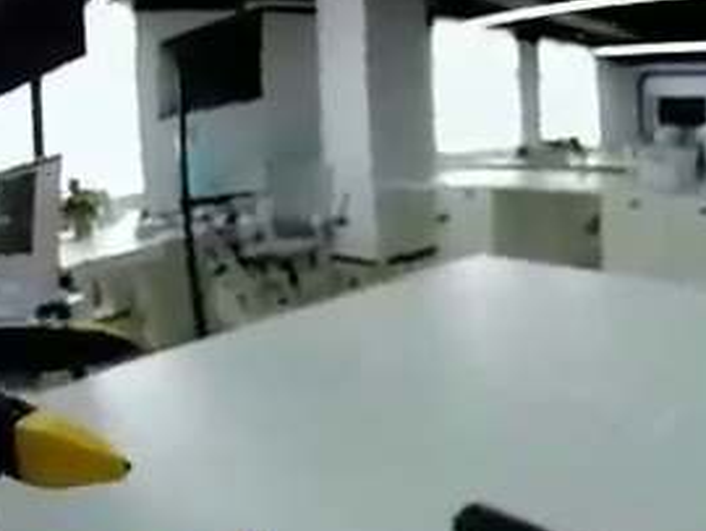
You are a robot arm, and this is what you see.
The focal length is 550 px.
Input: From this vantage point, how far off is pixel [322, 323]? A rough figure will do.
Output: 38 inches
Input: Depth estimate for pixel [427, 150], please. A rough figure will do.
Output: 168 inches
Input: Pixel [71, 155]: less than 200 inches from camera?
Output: yes
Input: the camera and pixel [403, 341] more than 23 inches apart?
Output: yes
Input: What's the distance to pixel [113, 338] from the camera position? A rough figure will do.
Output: 13 inches
